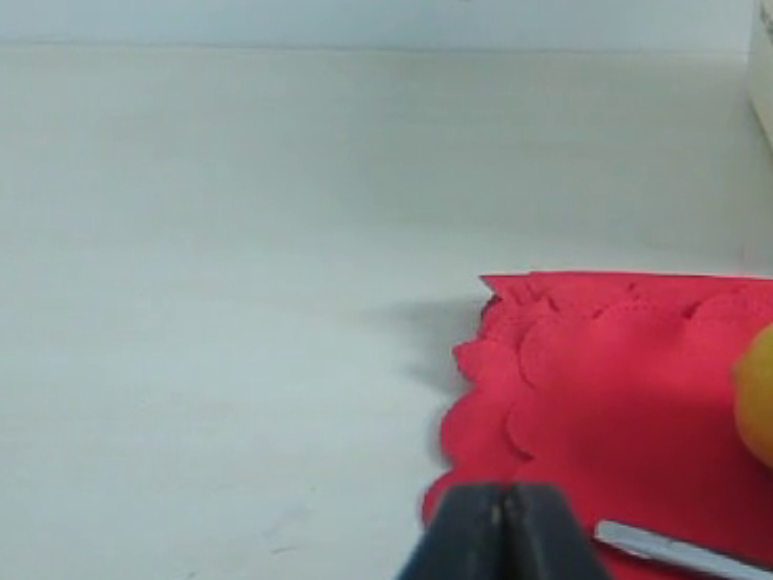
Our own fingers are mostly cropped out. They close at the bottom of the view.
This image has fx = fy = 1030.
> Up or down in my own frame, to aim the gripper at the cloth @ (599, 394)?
down
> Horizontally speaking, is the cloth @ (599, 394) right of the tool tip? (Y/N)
Y
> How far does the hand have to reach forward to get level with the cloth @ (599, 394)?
25.7 cm
